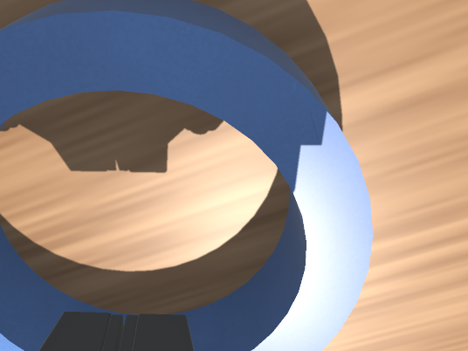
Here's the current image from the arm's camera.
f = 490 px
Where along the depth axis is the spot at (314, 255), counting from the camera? Roughly 10.5 cm.
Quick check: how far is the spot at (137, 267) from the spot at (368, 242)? They're about 6.3 cm apart.
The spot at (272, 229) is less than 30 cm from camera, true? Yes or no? Yes
